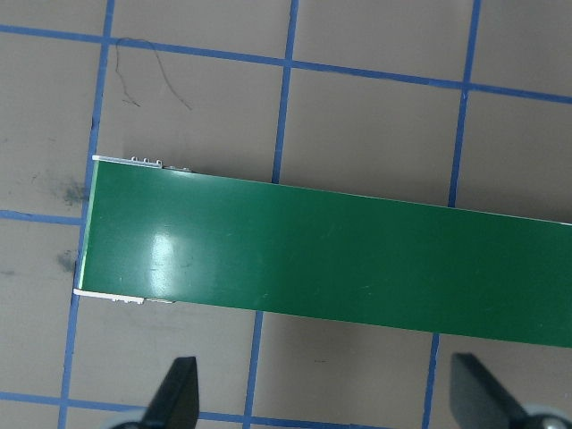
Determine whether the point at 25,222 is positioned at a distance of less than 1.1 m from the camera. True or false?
True
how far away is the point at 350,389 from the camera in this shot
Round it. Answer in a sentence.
From where the picture was taken, the point at 350,389 is about 0.55 m away.
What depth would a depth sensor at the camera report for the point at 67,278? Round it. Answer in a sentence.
The camera sees the point at 67,278 at a depth of 0.54 m.
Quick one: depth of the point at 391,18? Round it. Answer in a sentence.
The photo places the point at 391,18 at a depth of 0.56 m.
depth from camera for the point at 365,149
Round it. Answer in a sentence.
Along the camera's viewing axis, the point at 365,149 is 0.56 m out.
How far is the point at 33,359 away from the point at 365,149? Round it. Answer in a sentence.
Measured point to point, the point at 33,359 and the point at 365,149 are 0.52 m apart.
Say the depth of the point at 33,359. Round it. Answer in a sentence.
Seen from the camera, the point at 33,359 lies at a depth of 0.54 m.
